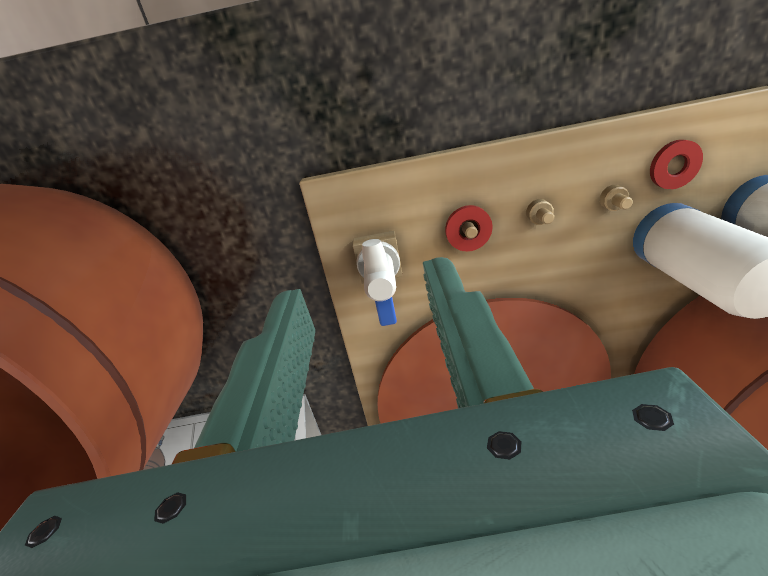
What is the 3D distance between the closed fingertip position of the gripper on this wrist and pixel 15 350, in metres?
0.15

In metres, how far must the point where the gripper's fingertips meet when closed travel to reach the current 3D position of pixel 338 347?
0.22

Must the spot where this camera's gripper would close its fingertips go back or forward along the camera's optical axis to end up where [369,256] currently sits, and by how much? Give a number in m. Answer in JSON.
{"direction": "forward", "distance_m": 0.099}

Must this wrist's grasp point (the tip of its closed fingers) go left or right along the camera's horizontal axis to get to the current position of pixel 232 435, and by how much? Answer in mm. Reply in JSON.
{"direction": "left", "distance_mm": 27}

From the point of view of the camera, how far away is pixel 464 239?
0.968ft

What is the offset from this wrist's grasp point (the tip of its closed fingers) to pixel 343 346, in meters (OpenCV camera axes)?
(-0.031, 0.050, 0.212)

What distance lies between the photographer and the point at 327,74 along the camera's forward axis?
264 millimetres

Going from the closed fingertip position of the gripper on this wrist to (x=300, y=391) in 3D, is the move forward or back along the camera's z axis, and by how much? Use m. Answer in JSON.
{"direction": "back", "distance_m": 0.031}

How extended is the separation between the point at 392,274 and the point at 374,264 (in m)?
0.01

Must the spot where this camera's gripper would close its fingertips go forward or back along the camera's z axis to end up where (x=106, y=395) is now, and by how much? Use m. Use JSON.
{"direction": "forward", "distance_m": 0.051}

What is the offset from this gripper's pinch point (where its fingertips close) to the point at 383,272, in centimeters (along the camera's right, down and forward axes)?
(0.6, -1.3, 10.3)

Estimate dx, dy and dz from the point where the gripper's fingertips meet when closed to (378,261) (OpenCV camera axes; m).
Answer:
(0.003, -0.020, 0.101)

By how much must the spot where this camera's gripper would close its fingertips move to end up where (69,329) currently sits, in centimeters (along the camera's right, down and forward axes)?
(-14.8, 1.7, 4.4)

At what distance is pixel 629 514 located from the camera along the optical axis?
0.05m

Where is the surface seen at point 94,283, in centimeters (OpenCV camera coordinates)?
(-16.2, -0.3, 22.4)

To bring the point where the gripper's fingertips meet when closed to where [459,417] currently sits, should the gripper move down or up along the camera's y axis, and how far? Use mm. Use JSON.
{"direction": "down", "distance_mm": 17}

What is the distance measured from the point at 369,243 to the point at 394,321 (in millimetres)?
59

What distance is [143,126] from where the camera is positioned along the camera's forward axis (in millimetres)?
274

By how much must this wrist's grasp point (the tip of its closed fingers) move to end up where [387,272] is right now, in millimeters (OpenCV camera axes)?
(9, -14, 105)

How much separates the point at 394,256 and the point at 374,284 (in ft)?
0.14
